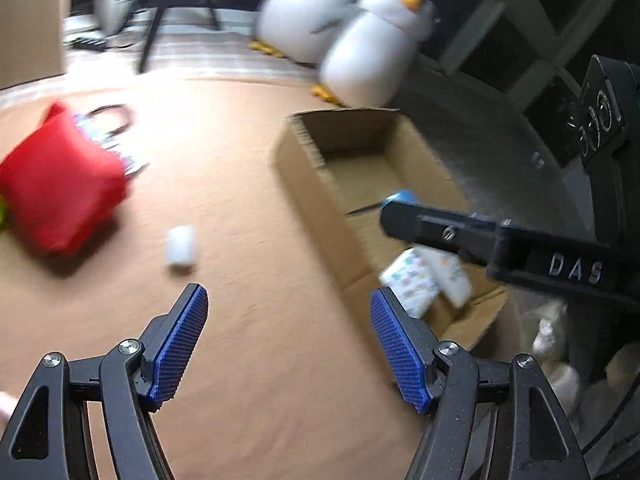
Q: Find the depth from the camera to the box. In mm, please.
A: 238 millimeters
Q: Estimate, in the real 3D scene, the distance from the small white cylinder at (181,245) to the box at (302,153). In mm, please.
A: 123 millimeters
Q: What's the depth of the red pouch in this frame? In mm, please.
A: 165 millimeters
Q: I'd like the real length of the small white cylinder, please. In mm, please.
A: 34 millimeters
